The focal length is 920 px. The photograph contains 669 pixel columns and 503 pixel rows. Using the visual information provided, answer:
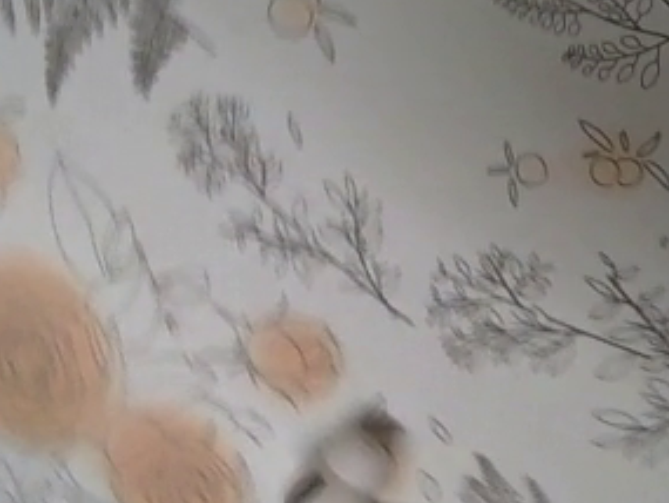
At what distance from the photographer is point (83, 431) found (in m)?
0.19

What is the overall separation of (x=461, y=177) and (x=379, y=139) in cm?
1.7

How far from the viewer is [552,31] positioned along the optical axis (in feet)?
0.53

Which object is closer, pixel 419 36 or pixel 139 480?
pixel 419 36

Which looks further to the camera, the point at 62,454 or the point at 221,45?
the point at 62,454

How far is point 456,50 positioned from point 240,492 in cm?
9.7

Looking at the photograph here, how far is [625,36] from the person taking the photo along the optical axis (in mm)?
160

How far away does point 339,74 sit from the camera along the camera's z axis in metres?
0.17

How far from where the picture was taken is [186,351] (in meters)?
0.18

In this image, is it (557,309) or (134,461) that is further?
(134,461)

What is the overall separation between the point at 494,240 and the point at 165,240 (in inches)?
2.51

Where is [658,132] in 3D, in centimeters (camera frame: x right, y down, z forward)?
(5.6, -2.1, 16.1)

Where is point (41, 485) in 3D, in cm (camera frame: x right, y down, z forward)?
(-6.4, 5.1, 19.6)

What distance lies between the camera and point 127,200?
18.1 centimetres

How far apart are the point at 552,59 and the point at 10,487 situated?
14.3 centimetres

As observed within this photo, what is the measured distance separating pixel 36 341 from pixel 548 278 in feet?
0.34

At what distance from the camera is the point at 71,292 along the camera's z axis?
0.19 m

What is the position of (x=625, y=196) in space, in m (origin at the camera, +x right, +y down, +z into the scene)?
(0.052, -0.010, 0.164)

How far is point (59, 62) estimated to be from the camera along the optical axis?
0.18 m

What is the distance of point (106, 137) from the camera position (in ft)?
0.59
